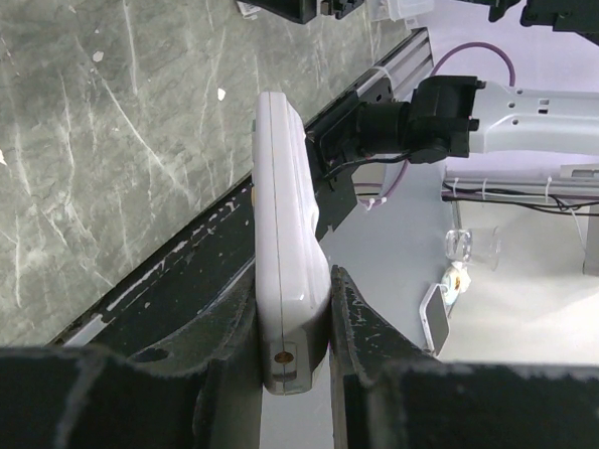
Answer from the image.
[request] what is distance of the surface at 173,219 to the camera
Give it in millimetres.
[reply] roughly 341 mm
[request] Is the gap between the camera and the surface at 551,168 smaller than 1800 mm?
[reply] yes
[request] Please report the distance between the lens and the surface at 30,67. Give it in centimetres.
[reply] roughly 25.4 cm
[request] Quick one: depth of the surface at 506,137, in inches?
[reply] roughly 16.8 in
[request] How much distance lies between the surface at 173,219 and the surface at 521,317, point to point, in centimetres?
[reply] roughly 116.1 cm
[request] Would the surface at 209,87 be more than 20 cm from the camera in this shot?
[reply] yes
